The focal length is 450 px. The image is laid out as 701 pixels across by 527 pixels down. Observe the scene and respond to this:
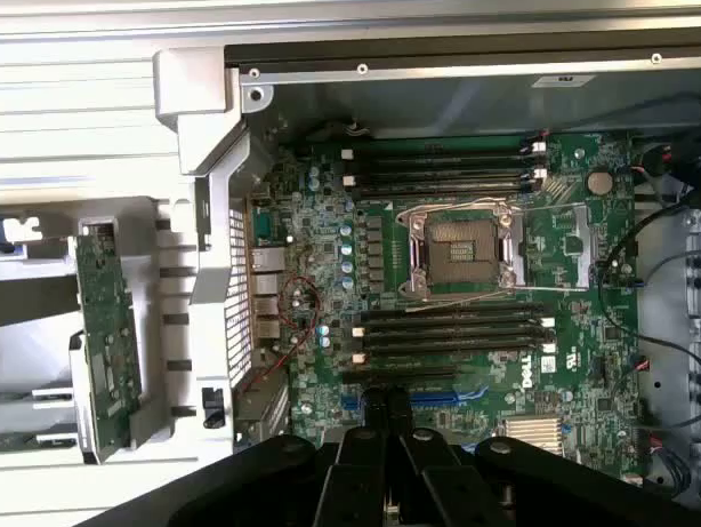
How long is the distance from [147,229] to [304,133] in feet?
0.519

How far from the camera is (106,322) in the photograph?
1.047ft

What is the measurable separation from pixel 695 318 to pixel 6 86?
59.8 centimetres

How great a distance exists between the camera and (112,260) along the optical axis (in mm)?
331

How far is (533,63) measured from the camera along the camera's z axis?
0.686ft

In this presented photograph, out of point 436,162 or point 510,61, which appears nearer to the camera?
point 510,61

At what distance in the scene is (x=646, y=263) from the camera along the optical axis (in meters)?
0.359

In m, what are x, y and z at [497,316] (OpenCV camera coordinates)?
(0.117, 0.042, 0.358)

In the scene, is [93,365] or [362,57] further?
[93,365]

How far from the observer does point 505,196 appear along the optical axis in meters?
0.356

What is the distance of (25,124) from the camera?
1.235 ft

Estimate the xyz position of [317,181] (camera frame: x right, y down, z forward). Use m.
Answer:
(-0.025, -0.064, 0.352)

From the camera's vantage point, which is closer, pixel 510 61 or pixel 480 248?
pixel 510 61

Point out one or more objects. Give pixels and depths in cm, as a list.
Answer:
- motherboard (330,252): 35.9 cm

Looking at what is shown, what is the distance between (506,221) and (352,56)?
20.1 cm

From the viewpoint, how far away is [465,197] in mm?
358

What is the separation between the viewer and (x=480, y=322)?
14.11 inches

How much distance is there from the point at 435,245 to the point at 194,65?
21.9cm
